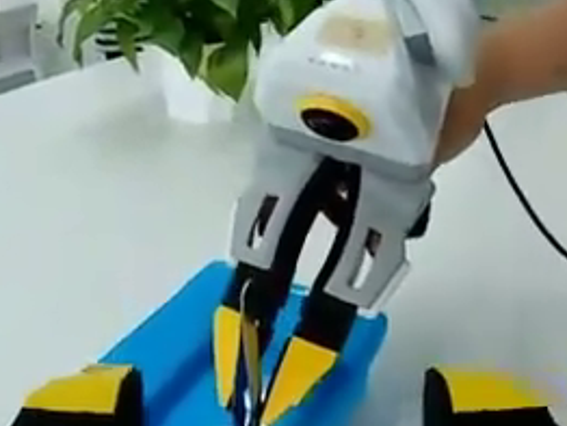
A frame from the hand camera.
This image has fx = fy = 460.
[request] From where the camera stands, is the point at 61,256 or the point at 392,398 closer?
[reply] the point at 392,398
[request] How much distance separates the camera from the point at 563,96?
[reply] 36.1 in
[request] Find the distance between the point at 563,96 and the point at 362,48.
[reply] 40.5 in
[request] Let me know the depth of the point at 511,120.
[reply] 29.1 in
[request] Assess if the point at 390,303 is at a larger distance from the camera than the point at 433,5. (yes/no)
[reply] yes
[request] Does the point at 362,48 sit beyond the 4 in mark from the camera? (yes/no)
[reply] yes
